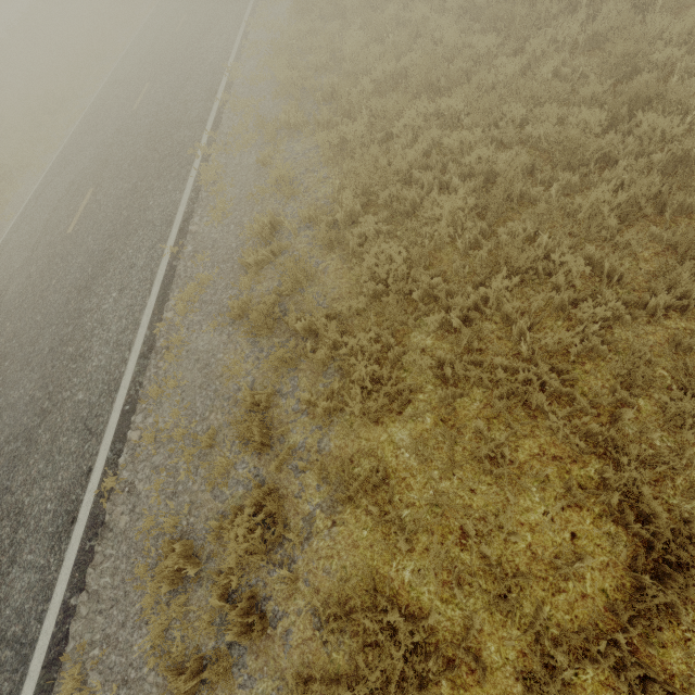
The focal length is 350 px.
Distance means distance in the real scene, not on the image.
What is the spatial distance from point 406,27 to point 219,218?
684 centimetres

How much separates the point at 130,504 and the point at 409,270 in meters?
5.36

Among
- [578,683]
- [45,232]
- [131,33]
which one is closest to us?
[578,683]

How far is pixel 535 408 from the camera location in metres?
4.07

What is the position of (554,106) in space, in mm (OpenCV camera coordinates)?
(3470, -4034, 5828)

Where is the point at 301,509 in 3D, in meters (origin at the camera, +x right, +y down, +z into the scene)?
(-0.56, 1.99, 4.25)

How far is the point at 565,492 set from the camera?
362 centimetres

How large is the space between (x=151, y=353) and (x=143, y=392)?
772mm

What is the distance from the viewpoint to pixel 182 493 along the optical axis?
4.85 m

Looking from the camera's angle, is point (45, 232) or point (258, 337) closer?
point (258, 337)

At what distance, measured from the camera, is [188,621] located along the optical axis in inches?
160

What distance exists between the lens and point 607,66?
5715 millimetres

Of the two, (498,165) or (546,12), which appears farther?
(546,12)

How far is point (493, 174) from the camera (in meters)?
5.75

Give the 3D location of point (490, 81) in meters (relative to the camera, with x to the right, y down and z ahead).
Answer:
(2.71, -5.04, 6.60)

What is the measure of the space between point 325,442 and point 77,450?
13.8 ft

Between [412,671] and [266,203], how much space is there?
7.66 metres

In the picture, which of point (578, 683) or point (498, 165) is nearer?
point (578, 683)

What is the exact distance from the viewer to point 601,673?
297 centimetres

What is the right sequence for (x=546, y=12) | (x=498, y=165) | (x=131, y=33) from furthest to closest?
(x=131, y=33)
(x=546, y=12)
(x=498, y=165)

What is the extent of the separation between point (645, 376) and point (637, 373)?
9cm

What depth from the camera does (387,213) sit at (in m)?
6.04

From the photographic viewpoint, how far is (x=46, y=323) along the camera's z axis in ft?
24.6
